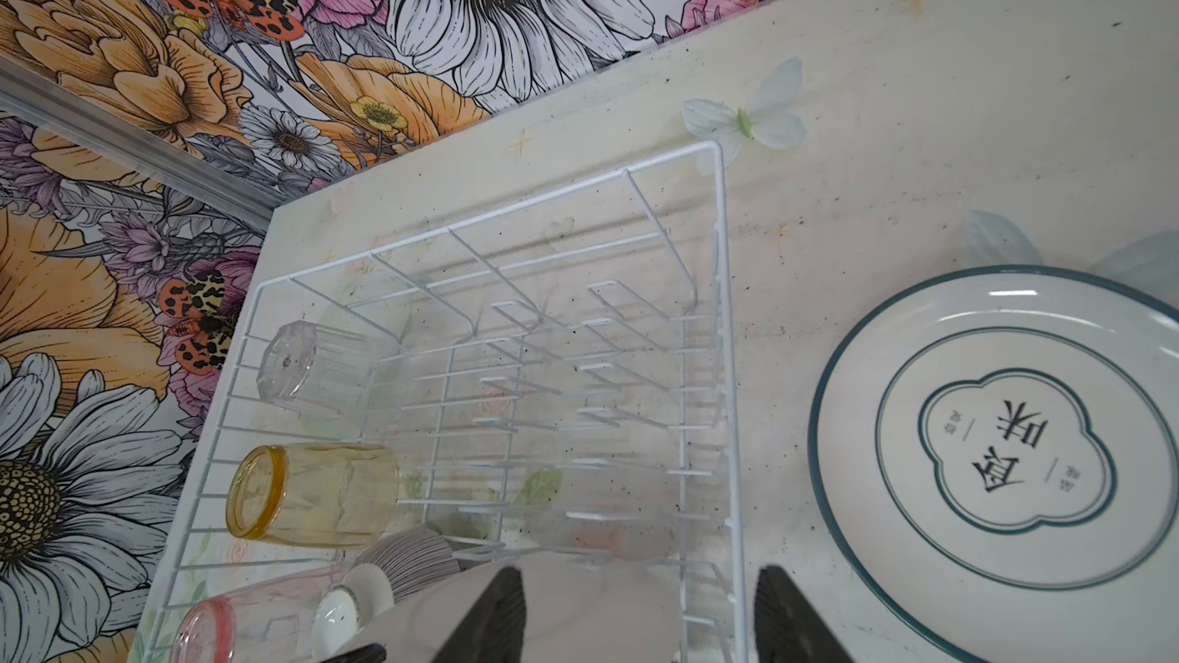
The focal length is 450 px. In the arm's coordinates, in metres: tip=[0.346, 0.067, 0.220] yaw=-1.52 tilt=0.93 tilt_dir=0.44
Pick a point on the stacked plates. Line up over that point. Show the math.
Stacked plates: at (1057, 484)
Going straight down, the gripper lands at: (794, 542)
Error right in the image: about 0.124 m
Error up in the image: about 0.026 m
Image right, in the arm's axes = (cos(yaw), sin(yaw)) = (cos(-1.52), sin(-1.52)) = (0.051, -0.999)
Image up, in the arm's axes = (-sin(yaw), cos(yaw)) = (0.999, 0.051)
Move = error right * image right + error up * image up = 0.124 * (0.051, -0.999) + 0.026 * (0.999, 0.051) = (0.032, -0.123) m
New position = tip + move = (0.346, 0.067) + (0.032, -0.123) = (0.378, -0.056) m
Distance to move = sqrt(0.032^2 + (-0.123)^2) = 0.127 m
Lined up already (within 0.02 m)? 0.127 >= 0.02, so no
